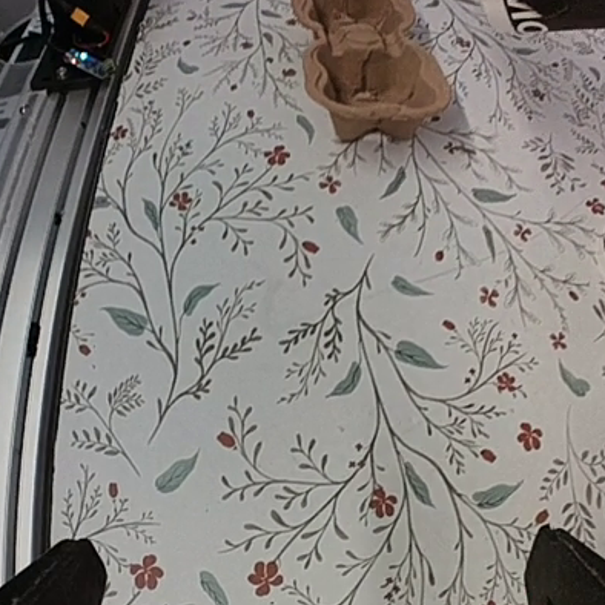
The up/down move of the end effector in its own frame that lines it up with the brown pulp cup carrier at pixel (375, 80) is 8.2 cm up.
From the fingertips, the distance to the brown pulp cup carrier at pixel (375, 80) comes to 38.3 cm.
